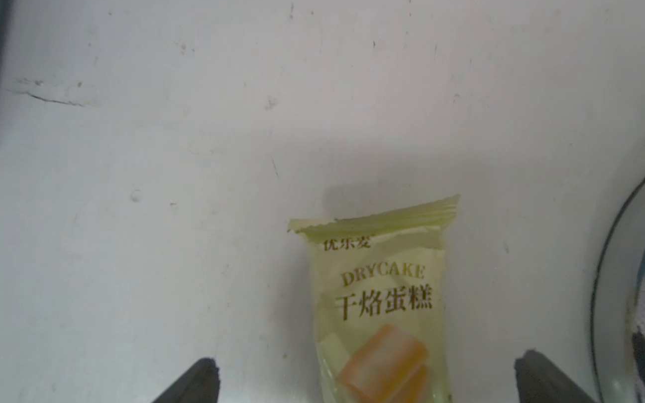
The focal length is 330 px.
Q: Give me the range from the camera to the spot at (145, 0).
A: about 14.0cm
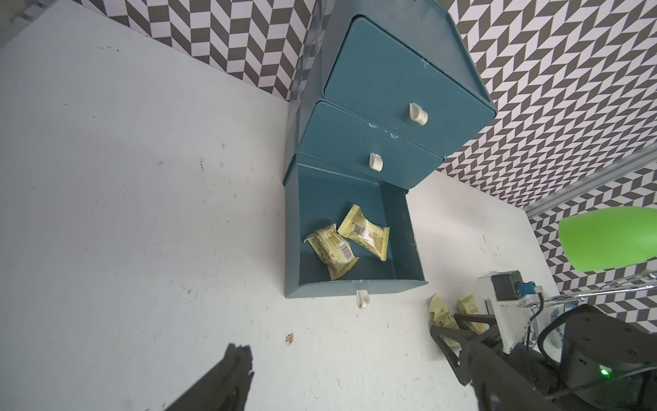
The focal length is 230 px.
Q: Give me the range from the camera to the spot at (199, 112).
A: about 34.2cm
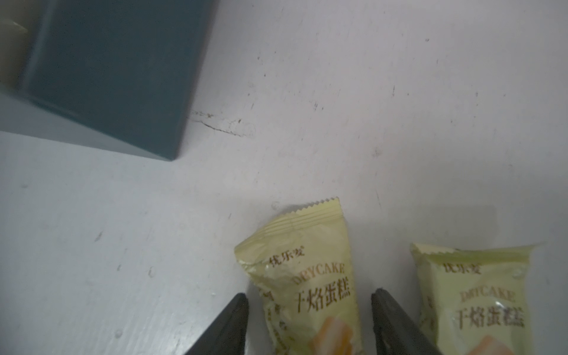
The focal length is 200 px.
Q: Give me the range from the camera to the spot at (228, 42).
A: about 12.4cm
